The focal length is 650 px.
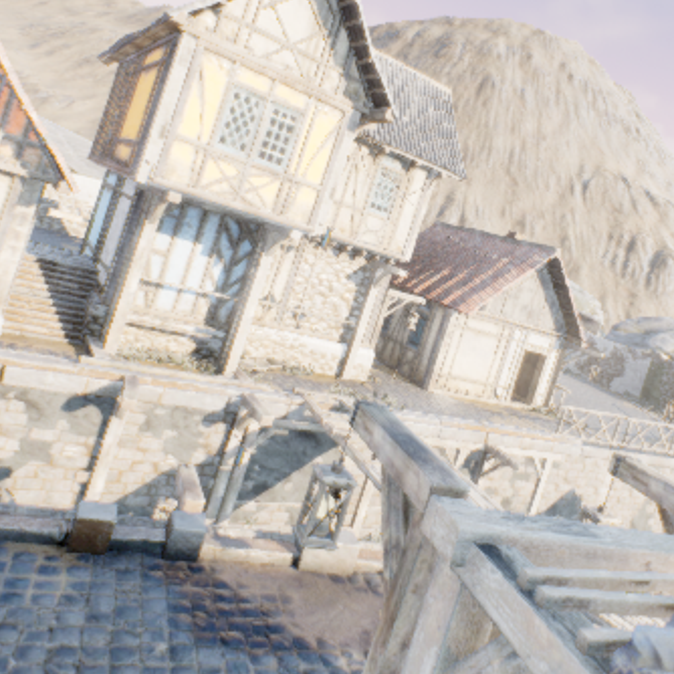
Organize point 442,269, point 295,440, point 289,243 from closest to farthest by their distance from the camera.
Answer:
point 295,440 → point 289,243 → point 442,269

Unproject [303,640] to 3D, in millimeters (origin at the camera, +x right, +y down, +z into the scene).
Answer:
(-277, 3121, 7369)

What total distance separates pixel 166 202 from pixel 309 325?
22.4 ft

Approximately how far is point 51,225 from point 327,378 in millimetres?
20485

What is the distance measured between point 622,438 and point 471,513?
2351 cm

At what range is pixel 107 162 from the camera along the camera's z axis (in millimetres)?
16147

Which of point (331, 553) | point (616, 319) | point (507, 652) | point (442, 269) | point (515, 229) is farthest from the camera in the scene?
point (515, 229)

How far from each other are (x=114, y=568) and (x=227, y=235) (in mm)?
9873

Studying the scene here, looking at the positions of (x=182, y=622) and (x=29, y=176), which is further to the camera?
(x=29, y=176)

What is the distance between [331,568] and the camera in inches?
347

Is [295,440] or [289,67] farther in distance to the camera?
[295,440]

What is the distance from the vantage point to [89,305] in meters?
16.0

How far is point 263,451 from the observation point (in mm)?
15949

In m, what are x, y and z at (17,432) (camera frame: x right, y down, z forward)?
(-5.88, 1.66, 13.59)

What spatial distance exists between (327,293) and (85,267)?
646cm

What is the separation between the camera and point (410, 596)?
12.8 ft

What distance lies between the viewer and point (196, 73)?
42.3 feet

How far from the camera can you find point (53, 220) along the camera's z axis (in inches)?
1318

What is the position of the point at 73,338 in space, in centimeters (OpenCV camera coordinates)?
(-580, -12, 1580)

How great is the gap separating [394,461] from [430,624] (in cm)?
110

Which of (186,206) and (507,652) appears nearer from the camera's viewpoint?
(507,652)

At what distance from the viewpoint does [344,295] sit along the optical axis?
19.9m

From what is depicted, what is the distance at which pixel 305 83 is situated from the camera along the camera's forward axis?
13720 millimetres
